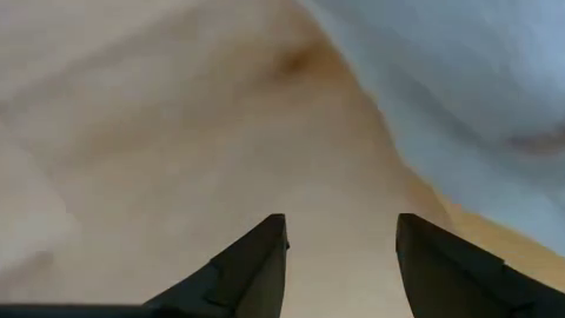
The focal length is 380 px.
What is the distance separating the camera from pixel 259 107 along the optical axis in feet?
0.424

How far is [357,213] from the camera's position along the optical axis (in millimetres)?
144

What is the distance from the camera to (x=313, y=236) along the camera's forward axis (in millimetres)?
143

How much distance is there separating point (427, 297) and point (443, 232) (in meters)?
0.015

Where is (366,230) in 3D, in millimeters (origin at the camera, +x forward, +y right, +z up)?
(147, 33, -28)

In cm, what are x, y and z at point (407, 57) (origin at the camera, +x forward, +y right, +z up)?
(13.0, 4.3, 3.5)

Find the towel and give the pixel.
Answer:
[504, 79]

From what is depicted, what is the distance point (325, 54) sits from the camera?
13.0cm

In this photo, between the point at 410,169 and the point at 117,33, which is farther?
the point at 410,169

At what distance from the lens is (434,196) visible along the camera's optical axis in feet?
0.495

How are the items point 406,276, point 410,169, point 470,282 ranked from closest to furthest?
point 470,282 → point 406,276 → point 410,169

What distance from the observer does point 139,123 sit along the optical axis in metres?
0.123

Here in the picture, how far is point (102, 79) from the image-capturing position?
0.387 feet

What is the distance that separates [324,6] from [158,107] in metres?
0.063

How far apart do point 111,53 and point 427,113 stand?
0.110 metres

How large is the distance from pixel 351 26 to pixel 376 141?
42 mm

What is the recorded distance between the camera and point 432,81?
133 millimetres

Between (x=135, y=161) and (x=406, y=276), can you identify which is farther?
(x=135, y=161)
